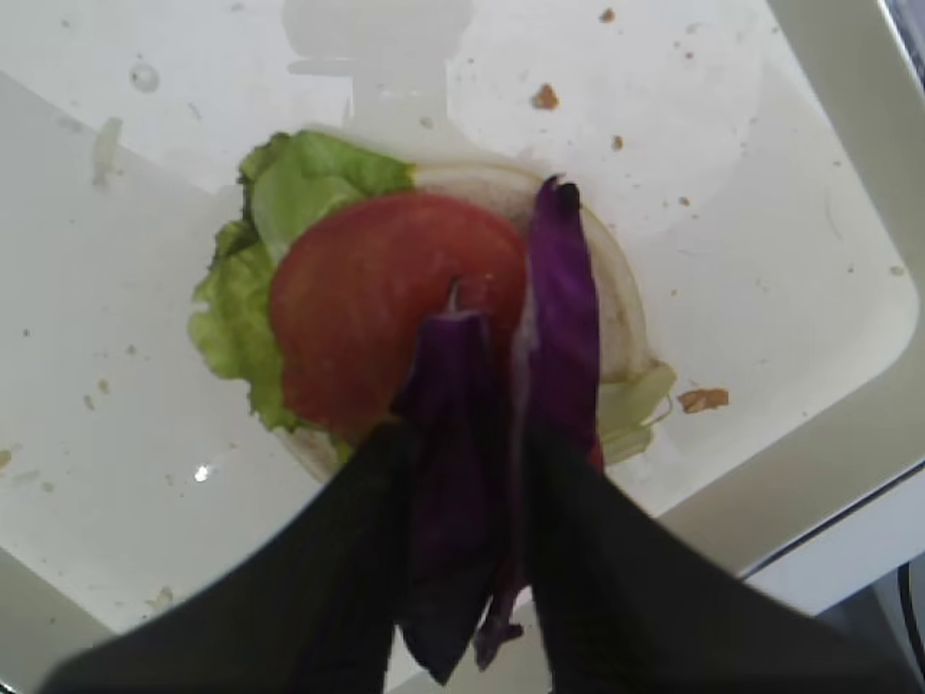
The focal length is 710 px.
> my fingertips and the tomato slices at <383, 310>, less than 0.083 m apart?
Yes
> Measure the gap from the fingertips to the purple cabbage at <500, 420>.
14 mm
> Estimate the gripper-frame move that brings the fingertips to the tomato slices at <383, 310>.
Left: 16 mm; up: 21 mm; forward: 24 mm
